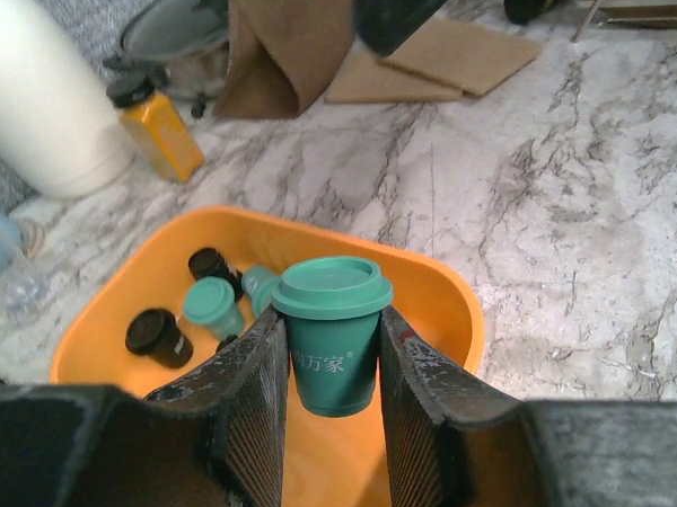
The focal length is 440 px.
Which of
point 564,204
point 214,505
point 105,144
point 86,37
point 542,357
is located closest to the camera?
point 214,505

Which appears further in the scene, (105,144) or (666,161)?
(105,144)

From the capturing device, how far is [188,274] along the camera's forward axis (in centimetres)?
34.8

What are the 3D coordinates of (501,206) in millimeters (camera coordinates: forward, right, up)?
(343, 127, 36)

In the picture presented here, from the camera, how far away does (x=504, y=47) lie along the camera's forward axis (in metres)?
0.457

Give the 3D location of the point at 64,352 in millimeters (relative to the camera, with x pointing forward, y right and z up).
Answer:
(274, -171, -62)

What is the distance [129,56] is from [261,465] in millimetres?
548

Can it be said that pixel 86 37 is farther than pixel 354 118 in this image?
Yes

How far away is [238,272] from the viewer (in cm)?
34.8

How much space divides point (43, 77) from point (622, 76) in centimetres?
54.6

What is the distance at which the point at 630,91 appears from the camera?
1.280 ft

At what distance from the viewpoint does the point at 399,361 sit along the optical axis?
98 millimetres

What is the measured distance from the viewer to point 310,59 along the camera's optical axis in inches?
19.35

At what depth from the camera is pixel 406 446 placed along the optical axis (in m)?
0.090

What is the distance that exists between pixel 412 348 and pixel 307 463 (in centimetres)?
18.6

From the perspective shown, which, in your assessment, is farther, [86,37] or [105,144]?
[86,37]

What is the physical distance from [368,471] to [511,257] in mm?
174

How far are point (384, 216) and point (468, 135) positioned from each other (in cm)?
11.9

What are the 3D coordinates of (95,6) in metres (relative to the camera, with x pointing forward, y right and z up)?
(0.584, -0.321, 0.327)

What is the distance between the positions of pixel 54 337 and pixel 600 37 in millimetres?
595

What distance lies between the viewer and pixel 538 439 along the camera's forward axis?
1.44 inches

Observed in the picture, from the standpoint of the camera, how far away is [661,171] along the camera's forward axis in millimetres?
327

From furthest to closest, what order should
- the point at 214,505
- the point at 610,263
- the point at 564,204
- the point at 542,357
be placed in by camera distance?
the point at 564,204 → the point at 610,263 → the point at 542,357 → the point at 214,505
